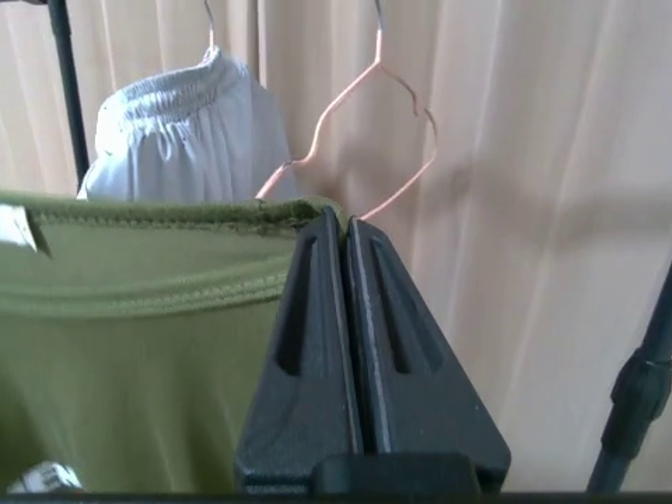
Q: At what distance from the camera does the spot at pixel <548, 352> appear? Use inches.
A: 26.1 in.
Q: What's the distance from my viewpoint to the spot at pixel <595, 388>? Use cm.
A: 65.5 cm.
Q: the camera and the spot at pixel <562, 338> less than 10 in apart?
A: No.
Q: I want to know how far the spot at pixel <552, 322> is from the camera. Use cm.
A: 64.4 cm.
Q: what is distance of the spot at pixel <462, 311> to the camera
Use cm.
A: 70.0 cm.
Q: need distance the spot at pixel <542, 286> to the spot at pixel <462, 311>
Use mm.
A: 120 mm.
